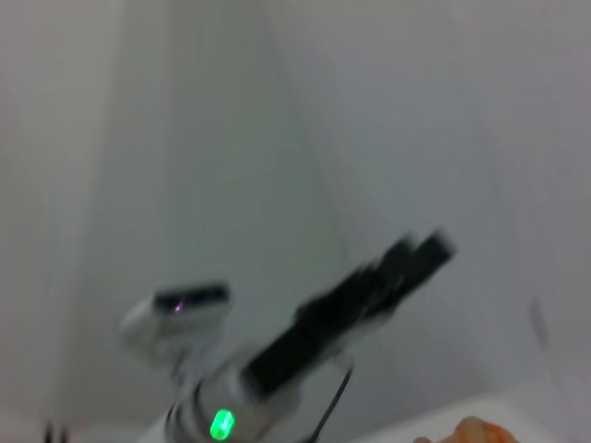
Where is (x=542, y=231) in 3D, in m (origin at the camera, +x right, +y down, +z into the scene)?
(0.218, 0.009, 0.546)

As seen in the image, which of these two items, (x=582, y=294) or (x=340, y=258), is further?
(x=340, y=258)

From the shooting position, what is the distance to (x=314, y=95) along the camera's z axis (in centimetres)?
82.1

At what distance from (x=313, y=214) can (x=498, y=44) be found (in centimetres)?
38.2

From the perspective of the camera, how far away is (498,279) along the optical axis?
625 millimetres

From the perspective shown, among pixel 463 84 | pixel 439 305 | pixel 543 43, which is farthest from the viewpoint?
pixel 439 305

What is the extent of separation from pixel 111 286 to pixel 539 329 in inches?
20.52

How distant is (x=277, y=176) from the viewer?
0.84 metres

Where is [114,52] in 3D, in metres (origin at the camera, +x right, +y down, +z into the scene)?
(-0.223, -0.209, 0.772)

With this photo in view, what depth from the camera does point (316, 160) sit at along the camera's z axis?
0.84 meters

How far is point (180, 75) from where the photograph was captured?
79.2cm

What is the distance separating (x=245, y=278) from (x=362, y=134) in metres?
0.25

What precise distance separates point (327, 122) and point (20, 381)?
20.53 inches

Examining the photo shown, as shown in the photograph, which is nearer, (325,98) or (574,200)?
(574,200)

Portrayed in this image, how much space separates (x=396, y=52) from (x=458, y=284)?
0.27 metres

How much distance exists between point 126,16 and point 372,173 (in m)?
0.36

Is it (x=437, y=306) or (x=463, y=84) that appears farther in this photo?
(x=437, y=306)

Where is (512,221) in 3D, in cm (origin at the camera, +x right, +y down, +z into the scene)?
(20.3, 0.0, 57.9)

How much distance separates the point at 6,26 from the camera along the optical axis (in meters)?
0.74

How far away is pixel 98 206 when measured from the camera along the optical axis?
0.79 m

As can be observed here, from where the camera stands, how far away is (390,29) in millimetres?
669

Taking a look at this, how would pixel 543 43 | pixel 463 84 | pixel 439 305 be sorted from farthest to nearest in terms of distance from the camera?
1. pixel 439 305
2. pixel 463 84
3. pixel 543 43

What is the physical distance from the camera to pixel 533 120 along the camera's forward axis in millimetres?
519
